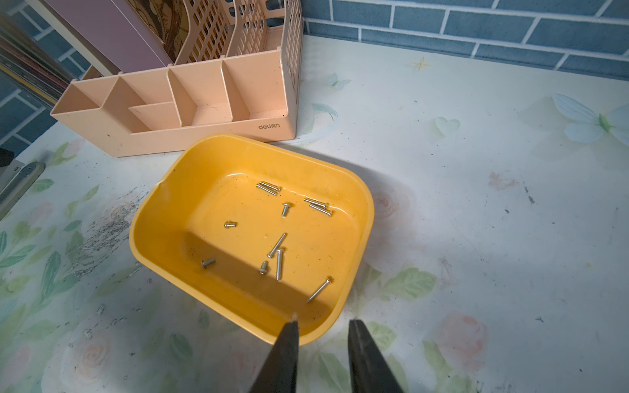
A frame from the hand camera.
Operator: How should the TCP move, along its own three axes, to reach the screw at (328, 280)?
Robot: right by 0.4 in / down by 3.8 in / forward by 4.9 in
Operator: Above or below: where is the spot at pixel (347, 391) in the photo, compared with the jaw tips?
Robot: below
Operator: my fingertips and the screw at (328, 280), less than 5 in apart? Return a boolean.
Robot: false
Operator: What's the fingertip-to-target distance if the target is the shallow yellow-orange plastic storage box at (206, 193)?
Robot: 11.3 in
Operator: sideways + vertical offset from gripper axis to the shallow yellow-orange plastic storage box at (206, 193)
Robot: left by 6.5 in / down by 1.7 in
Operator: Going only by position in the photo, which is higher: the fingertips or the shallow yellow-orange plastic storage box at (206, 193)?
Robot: the shallow yellow-orange plastic storage box at (206, 193)
